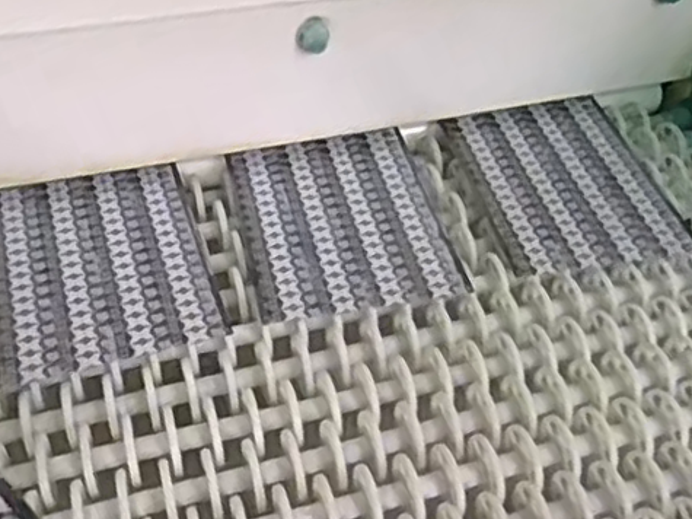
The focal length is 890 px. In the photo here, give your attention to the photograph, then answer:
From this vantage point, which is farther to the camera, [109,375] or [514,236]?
[514,236]

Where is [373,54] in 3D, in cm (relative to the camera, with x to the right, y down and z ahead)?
(2.1, -15.6, 67.2)

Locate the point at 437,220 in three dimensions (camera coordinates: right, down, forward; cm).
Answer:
(6.8, -2.9, 65.1)

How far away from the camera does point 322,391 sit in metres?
0.55

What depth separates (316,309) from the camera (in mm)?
586

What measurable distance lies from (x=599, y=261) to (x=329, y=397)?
22.4 centimetres

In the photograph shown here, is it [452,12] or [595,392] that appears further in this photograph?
[452,12]

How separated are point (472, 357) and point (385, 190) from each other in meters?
0.17

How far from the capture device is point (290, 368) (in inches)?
22.17

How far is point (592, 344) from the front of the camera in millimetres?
597

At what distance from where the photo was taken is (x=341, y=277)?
0.60 metres

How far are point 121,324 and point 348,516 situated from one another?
19.0 centimetres

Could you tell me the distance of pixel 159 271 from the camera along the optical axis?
23.64 inches

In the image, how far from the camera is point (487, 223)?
655mm

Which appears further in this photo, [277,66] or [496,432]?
[277,66]

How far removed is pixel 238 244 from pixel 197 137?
0.12 meters

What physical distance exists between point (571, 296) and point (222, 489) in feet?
0.90

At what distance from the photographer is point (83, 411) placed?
539mm

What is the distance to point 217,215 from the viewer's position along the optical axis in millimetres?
664

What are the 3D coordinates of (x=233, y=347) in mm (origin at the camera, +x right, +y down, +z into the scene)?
(-71, 56, 568)

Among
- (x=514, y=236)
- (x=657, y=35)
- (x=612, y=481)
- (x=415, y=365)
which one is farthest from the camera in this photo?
(x=657, y=35)

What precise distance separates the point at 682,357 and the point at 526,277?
114 mm

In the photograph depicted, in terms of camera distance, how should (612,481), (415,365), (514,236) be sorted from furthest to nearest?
(514,236), (415,365), (612,481)
